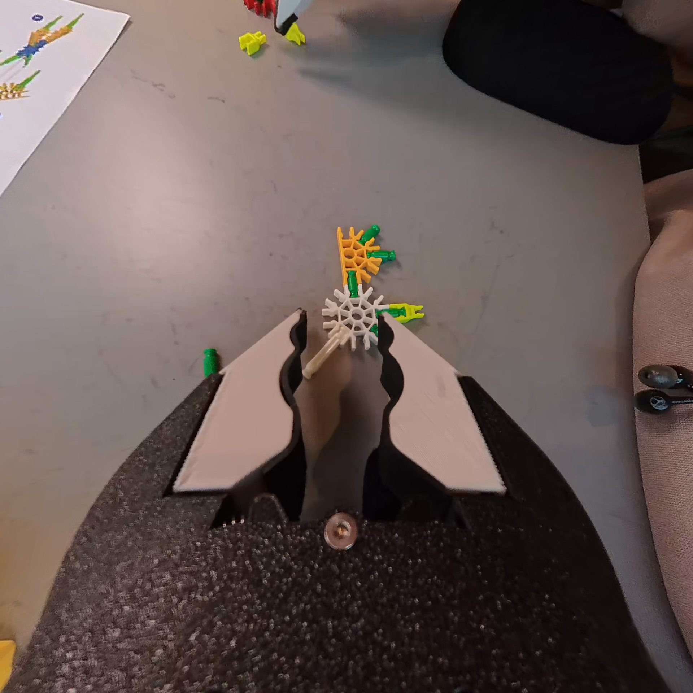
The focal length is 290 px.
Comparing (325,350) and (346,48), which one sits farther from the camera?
(346,48)

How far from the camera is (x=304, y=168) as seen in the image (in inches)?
7.50

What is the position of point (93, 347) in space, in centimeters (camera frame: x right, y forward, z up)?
(-12.6, 14.5, 0.0)

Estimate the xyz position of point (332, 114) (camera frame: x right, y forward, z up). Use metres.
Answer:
(-0.010, 0.206, 0.165)

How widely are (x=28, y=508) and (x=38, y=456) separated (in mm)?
20

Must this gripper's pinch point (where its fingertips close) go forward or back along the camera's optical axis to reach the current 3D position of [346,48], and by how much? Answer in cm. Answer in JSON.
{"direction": "forward", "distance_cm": 7.5}

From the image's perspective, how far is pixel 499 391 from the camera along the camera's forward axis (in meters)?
0.161

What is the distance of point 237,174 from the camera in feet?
0.601

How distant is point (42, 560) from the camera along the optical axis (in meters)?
0.119

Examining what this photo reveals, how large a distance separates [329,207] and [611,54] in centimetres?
25.8

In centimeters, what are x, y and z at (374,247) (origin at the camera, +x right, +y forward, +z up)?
(1.7, 17.3, 5.9)

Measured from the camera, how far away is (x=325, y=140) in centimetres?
19.9

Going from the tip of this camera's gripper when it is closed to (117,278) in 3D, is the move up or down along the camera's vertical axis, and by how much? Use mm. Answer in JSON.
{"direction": "up", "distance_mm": 22}

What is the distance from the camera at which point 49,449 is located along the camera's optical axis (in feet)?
0.427

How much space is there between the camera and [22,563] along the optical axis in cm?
11.8

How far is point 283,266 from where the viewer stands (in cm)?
16.9

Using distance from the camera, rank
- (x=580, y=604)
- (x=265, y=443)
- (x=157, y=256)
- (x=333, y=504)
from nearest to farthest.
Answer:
(x=580, y=604) < (x=265, y=443) < (x=333, y=504) < (x=157, y=256)

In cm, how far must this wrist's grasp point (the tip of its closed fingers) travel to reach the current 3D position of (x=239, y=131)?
15.2

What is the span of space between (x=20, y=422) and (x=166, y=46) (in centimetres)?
26.0

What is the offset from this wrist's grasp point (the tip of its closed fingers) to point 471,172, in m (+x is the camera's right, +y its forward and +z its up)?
(0.088, 0.052, 0.108)

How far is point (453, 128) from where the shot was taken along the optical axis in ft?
0.706

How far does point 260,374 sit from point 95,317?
11.6 cm

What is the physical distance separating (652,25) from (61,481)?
493 millimetres

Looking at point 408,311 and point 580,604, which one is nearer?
point 580,604

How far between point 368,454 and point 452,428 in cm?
7.7

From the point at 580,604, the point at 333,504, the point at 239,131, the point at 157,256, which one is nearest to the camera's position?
the point at 580,604

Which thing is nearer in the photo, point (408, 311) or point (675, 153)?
point (408, 311)
